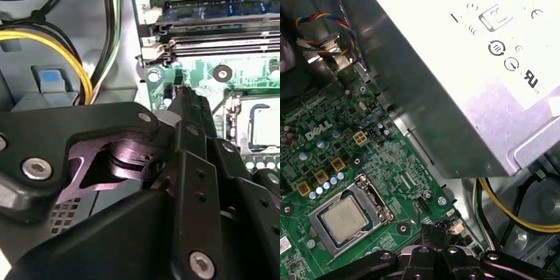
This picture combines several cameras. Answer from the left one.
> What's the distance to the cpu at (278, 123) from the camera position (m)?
0.203
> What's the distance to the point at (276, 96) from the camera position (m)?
0.194
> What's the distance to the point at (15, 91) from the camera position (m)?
0.247
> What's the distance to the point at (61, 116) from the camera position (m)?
0.094
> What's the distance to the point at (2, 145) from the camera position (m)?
0.075
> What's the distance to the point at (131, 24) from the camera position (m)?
0.194
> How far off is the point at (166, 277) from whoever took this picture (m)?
0.062
